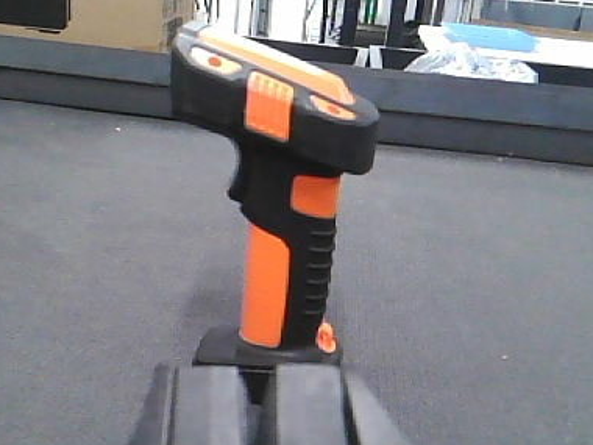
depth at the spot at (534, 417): 42 centimetres
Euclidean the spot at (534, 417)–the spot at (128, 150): 51 centimetres
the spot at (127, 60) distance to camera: 91 centimetres
